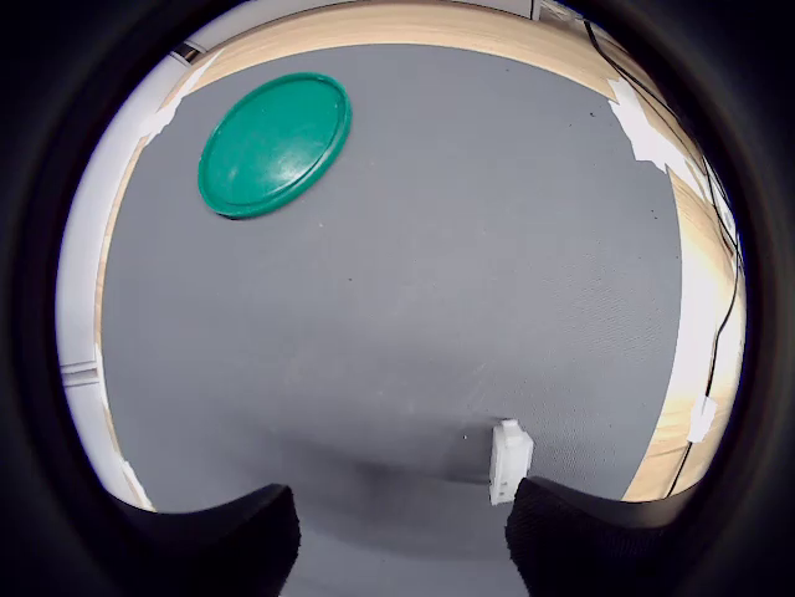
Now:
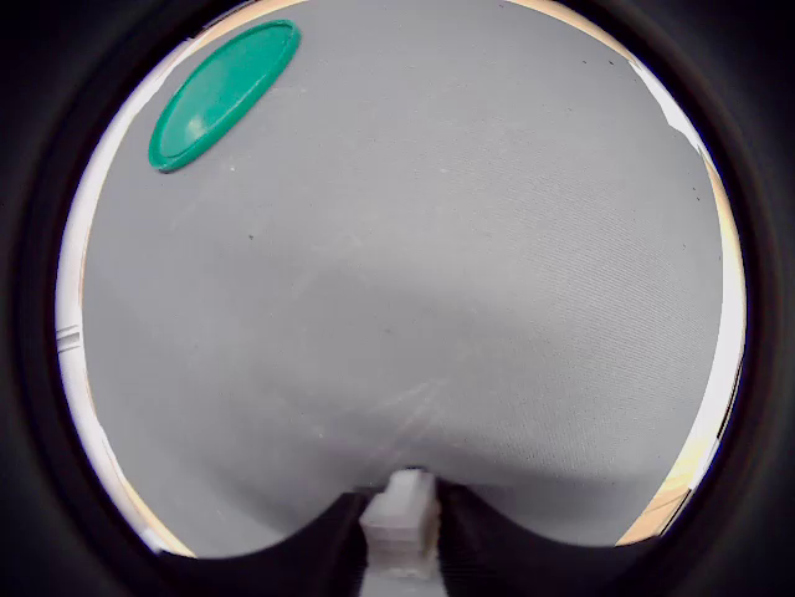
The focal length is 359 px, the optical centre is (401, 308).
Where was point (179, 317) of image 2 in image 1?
[276, 343]
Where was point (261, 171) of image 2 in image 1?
[349, 229]
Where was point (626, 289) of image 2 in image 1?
[593, 293]
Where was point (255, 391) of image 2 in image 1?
[358, 388]
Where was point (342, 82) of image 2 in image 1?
[400, 161]
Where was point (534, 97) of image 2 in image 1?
[531, 173]
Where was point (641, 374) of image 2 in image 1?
[610, 345]
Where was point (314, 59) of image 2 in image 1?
[370, 132]
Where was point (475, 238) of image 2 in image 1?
[501, 274]
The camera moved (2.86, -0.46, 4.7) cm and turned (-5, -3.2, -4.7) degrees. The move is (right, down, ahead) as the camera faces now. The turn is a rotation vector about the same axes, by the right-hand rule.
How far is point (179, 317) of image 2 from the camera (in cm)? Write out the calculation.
Same point in image 1: (276, 343)
Lens distortion: too large to triangulate
Depth ≈ 9.0 cm
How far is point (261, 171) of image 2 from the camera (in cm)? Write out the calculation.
Same point in image 1: (349, 229)
Lens distortion: too large to triangulate
Depth ≈ 8.1 cm
